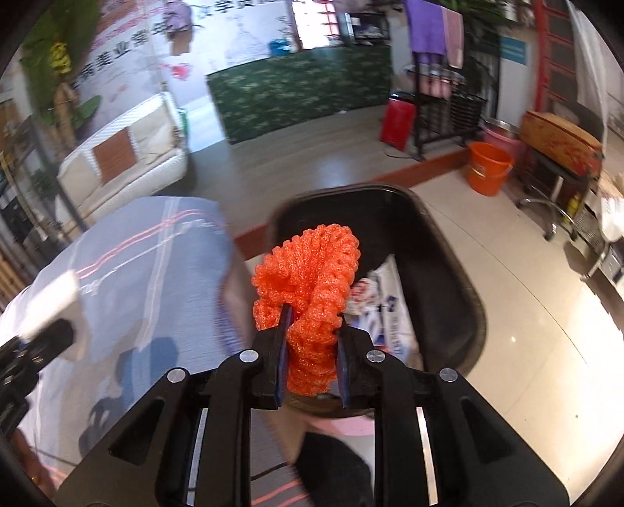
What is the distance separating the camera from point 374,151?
56.98 inches

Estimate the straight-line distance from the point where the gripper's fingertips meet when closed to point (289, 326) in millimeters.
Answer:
30

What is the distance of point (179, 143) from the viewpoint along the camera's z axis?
1.15 m

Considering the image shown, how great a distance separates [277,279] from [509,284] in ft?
3.59

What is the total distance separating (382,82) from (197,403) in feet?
9.58

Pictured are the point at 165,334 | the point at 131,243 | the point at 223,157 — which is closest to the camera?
the point at 165,334

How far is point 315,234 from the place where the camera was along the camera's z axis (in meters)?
0.14

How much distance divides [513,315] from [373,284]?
0.77 metres

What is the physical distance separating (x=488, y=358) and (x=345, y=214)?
0.75 m

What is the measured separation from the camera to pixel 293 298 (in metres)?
0.12

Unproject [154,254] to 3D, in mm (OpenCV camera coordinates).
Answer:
(-206, 3, 262)

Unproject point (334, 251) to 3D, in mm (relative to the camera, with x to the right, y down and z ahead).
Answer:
(10, -1, 122)

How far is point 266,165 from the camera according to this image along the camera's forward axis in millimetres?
1548

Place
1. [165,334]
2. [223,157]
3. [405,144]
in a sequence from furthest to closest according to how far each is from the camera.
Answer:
[223,157], [405,144], [165,334]

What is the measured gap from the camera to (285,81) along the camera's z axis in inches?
70.60

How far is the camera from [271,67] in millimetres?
1664

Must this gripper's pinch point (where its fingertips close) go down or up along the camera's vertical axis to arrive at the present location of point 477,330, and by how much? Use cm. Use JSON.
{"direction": "down", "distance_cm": 3.2}

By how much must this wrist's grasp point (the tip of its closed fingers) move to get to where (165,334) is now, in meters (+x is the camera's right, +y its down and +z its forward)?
(-0.131, 0.035, 0.044)

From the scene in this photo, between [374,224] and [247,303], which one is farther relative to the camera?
[374,224]

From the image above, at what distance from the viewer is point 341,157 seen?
1442mm

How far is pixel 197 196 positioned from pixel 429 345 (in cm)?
158.0

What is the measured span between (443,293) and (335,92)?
2.43 meters

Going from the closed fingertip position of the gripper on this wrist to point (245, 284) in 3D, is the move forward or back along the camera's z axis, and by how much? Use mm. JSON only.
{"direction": "forward", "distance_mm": 126}

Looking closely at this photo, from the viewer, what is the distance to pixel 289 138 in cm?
185.4

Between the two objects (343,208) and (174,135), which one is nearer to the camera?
(343,208)

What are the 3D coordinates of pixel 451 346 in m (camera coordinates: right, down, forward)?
(0.149, 0.102, 0.216)

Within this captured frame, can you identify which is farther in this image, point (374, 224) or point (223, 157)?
point (223, 157)
